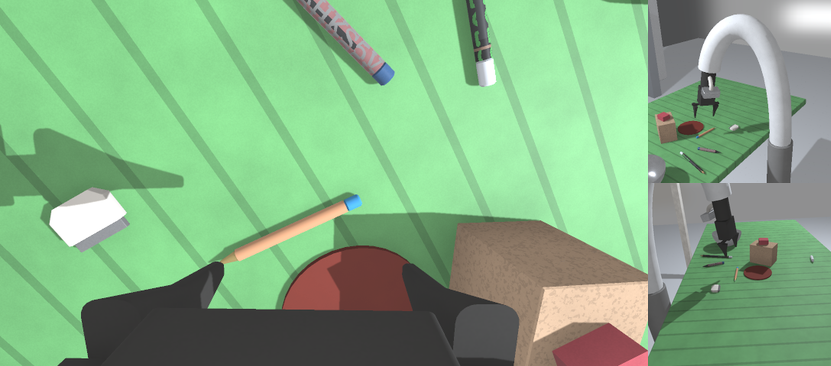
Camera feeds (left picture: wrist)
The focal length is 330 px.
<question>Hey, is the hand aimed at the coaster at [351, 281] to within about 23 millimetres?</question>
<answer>No</answer>
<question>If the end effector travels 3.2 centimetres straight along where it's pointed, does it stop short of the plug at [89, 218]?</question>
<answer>Yes</answer>
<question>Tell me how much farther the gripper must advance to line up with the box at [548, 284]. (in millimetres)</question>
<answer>28 millimetres</answer>
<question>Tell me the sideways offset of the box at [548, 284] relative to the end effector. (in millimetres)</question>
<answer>Right: 106 millimetres</answer>
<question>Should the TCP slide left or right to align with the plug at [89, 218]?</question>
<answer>Left</answer>
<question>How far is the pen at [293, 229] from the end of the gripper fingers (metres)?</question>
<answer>0.080 metres</answer>
